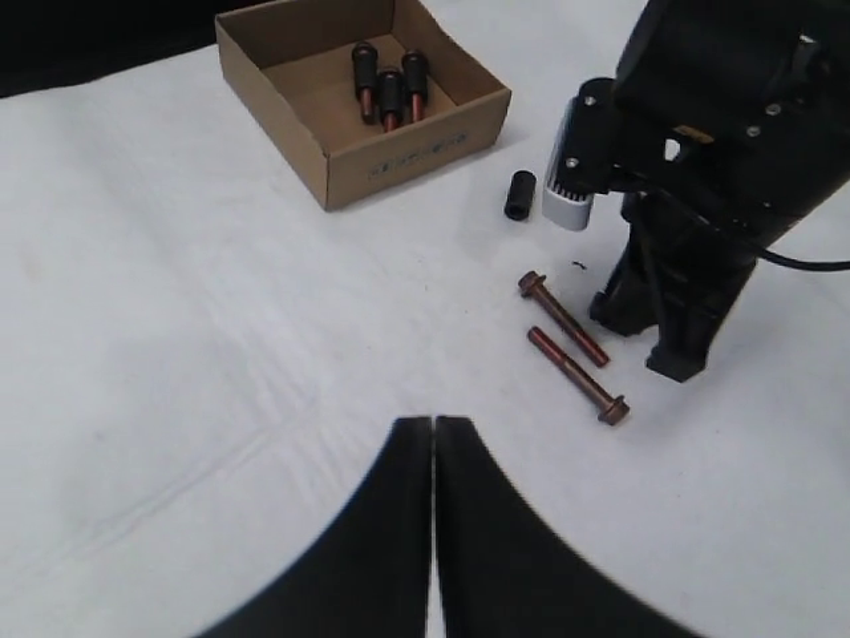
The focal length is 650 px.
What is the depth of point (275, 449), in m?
0.347
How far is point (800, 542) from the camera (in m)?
0.363
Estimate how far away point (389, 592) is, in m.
0.066
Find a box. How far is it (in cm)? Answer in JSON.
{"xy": [400, 152], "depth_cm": 42.8}
